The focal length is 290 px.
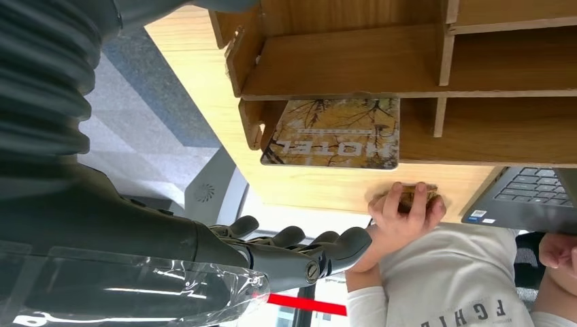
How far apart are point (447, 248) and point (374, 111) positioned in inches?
28.80

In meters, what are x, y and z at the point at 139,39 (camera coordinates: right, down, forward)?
(-0.719, -0.622, 1.418)

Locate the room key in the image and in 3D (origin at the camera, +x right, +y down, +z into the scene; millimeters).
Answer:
(334, 133), at (21, -15, 129)

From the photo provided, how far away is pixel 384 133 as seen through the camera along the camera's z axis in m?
0.123

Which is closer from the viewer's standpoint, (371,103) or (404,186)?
(371,103)

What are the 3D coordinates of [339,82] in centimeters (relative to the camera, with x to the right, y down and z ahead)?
(2.7, -4.4, 15.0)

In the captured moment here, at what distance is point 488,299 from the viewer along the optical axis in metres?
0.665

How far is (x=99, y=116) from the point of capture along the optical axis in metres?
2.081

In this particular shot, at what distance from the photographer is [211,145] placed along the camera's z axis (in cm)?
216.1

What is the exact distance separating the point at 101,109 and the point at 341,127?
229.1cm

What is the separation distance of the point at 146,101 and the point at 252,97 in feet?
6.283

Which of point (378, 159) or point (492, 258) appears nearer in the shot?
point (378, 159)

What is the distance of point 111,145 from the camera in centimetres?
242.0

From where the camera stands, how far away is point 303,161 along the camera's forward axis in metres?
0.119

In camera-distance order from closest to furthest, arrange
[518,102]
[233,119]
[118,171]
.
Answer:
1. [518,102]
2. [233,119]
3. [118,171]

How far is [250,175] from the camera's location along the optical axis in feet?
1.729

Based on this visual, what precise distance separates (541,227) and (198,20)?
592 millimetres

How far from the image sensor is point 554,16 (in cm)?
10.4
